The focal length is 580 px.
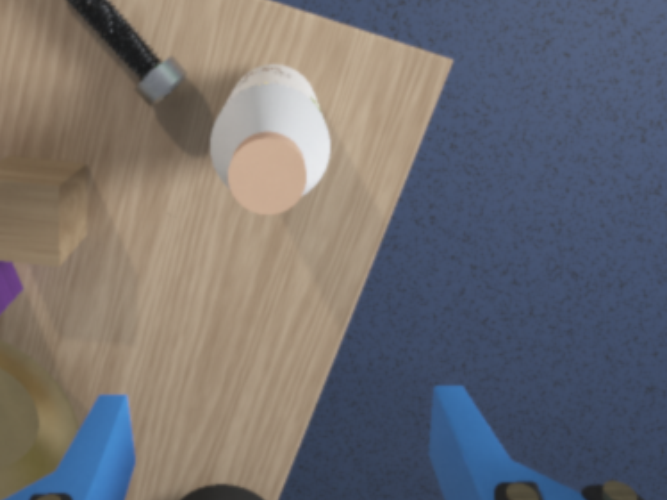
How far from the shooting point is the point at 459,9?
1.051m

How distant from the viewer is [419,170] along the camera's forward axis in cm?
116.7

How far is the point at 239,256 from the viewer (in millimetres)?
398

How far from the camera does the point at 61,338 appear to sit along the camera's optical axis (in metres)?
0.412

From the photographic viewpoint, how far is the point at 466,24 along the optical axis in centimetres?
106.3

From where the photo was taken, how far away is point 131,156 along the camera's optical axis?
14.31 inches

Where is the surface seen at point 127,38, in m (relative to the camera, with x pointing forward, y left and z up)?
(0.314, 0.119, 0.122)

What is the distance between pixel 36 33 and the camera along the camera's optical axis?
1.075 feet

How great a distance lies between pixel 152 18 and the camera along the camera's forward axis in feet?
1.087

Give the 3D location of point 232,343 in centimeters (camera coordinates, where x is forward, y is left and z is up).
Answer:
(42.5, 7.6, -6.7)
